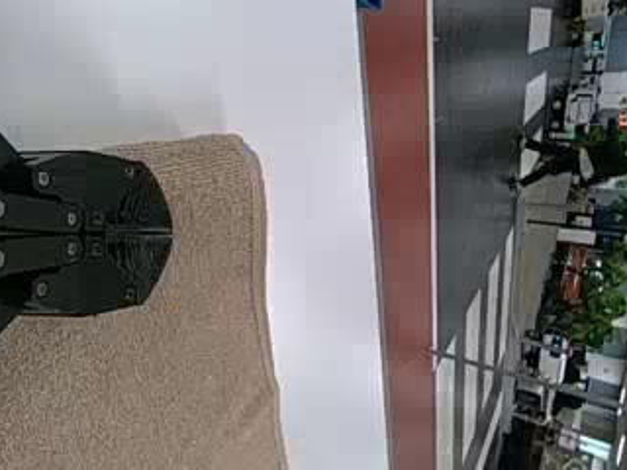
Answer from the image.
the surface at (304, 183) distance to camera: 0.34 meters
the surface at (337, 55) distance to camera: 0.36 meters
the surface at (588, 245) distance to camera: 10.88 meters
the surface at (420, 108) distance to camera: 2.81 meters
